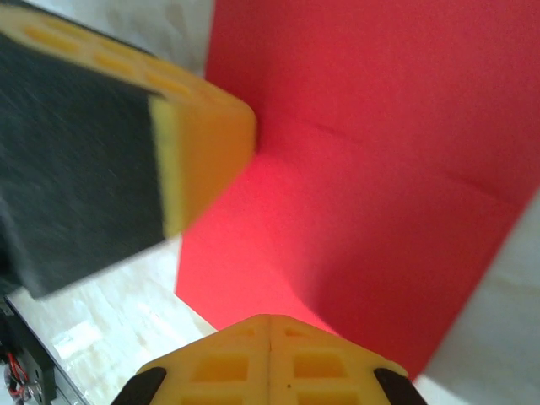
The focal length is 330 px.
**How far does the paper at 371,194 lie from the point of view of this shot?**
Approximately 8.6 cm.

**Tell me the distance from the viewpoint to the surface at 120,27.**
Approximately 13.1 cm.

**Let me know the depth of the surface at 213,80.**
Approximately 10.8 cm.

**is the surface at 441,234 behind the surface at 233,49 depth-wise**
No.

